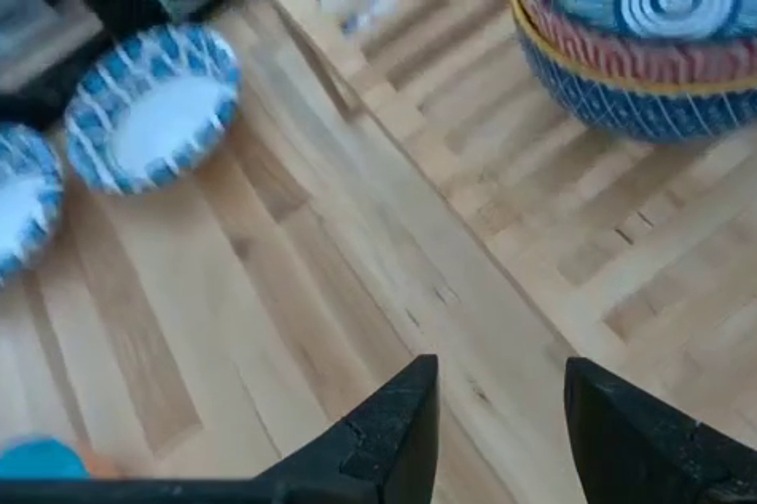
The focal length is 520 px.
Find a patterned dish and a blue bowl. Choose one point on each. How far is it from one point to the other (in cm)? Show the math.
Patterned dish: at (153, 104), depth: about 53.6 cm
Blue bowl: at (695, 112), depth: about 16.0 cm
Offset in the image plane: about 41.5 cm
Depth offset = 53.6 - 16.0 = 37.6 cm
Straight-line distance = sqrt(offset in the image plane^2 + depth offset^2) = sqrt(41.5^2 + 37.6^2) = 56.0 cm
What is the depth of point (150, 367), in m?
0.43
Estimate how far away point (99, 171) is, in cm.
47.8
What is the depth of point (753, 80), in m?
0.15
